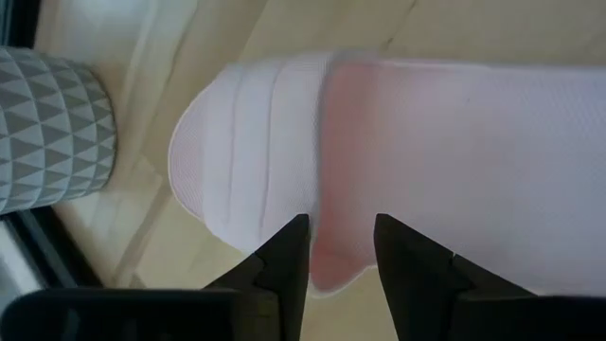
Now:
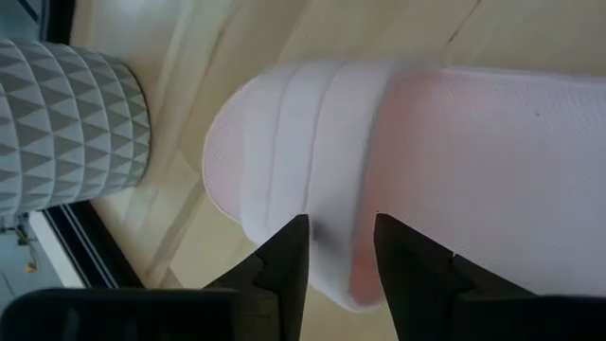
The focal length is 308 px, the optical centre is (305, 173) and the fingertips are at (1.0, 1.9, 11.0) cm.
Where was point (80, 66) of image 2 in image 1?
[42, 70]
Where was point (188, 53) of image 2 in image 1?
[152, 56]
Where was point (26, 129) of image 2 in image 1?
out of view
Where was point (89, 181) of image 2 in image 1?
[50, 185]
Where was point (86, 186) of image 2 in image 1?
[46, 190]
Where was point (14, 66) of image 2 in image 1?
out of view
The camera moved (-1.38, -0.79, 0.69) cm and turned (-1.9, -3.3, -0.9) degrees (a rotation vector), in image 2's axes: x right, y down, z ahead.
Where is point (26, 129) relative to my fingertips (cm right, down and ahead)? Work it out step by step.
In image 1: out of view, so can't triangulate
Estimated depth ~ 19.2 cm
Right of the camera ~ -17.7 cm
Down from the camera ~ -2.8 cm
Offset = (right, down, depth) - fingertips = (-17.7, -2.8, 19.2) - (1.0, 1.9, 11.0) = (-18.7, -4.7, 8.2) cm
Would the fingertips close on that exact spot? no
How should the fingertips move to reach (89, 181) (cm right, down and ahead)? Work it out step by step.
In image 1: (50, 185)
Lens distortion: small, but there's too little parallax to triangulate reliably
Estimated depth ~ 23.9 cm
Right of the camera ~ -17.0 cm
Down from the camera ~ 0.6 cm
Offset = (right, down, depth) - fingertips = (-17.0, 0.6, 23.9) - (1.0, 1.9, 11.0) = (-18.0, -1.3, 12.9) cm
Would the fingertips close on that exact spot? no
